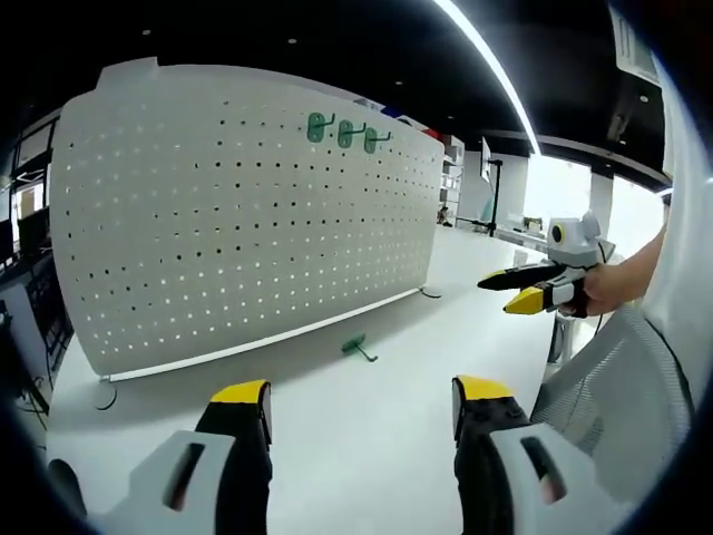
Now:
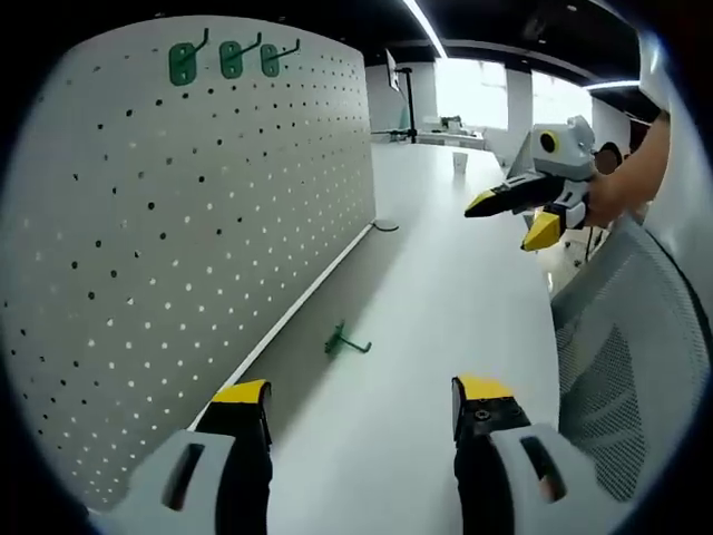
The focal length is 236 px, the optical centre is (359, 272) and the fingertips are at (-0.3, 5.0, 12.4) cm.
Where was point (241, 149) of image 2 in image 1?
[337, 196]
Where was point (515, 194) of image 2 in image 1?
[523, 275]
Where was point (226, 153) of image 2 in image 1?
[327, 194]
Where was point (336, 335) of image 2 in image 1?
[355, 343]
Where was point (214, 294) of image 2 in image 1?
[271, 279]
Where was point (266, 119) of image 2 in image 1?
[359, 182]
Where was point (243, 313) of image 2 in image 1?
[284, 303]
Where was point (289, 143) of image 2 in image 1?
[370, 202]
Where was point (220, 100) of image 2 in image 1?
[333, 160]
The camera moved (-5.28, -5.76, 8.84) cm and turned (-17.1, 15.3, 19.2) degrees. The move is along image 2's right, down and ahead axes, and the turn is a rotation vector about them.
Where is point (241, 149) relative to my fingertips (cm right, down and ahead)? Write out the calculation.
Same point in image 1: (337, 196)
Lens distortion: too large to triangulate
Estimated depth ≈ 17.9 cm
Right of the camera ≈ -11.1 cm
Down from the camera ≈ -11.4 cm
From the fingertips = (right, down, depth) - fingertips = (-11.1, -11.4, 17.9) - (-0.3, 5.0, 12.4) = (-10.8, -16.4, 5.5) cm
Between the fingers? no
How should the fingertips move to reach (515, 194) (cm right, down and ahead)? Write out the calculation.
Same point in image 1: (523, 275)
Lens distortion: large, but it has little effect on this depth
With the camera's turn undone = (523, 275) rotated by (17.1, -15.3, -19.2) degrees = (432, 166)
Parallax in x = 432 - 515 = -83 px
Pixels from centre = 432 - 359 = 73 px
Depth = (focal length · move right - pixels from centre · move ahead) / parallax = (236 · (-5.28) - 73 · 8.84) / (-83) = (-1246.08 - 645.32) / (-83) = -1891.4 / (-83) = 22.8 cm
Right of the camera ≈ 18.8 cm
Down from the camera ≈ -9.4 cm
From the fingertips = (right, down, depth) - fingertips = (18.8, -9.4, 22.8) - (-0.3, 5.0, 12.4) = (19.1, -14.4, 10.4) cm
Between the fingers? no
